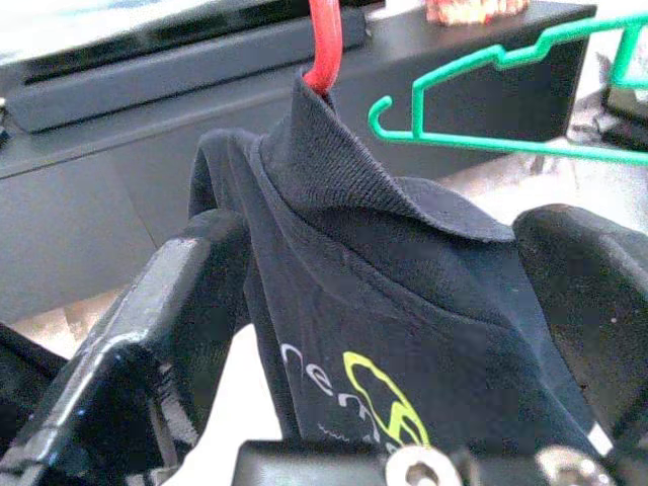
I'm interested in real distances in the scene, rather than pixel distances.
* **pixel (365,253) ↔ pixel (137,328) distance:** 82 millimetres
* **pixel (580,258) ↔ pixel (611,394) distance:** 25 millimetres
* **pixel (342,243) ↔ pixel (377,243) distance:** 14 millimetres
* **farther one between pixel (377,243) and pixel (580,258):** Pixel (377,243)
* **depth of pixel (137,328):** 58 millimetres
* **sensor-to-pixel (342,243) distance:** 133 millimetres
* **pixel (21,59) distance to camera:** 848 millimetres
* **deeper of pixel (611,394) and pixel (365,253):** Pixel (365,253)
